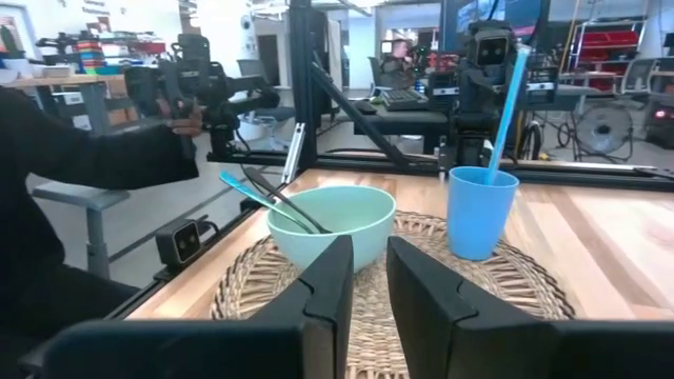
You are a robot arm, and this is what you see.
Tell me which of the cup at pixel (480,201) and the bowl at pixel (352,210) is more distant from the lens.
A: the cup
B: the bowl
B
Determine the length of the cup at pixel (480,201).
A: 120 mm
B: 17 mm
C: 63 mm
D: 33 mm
A
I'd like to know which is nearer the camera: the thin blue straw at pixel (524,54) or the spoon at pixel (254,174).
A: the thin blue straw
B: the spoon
A
